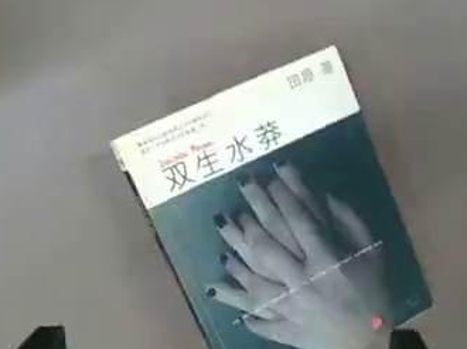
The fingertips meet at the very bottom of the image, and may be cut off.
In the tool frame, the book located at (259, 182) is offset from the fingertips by 0 cm right, 1 cm up and 22 cm forward.
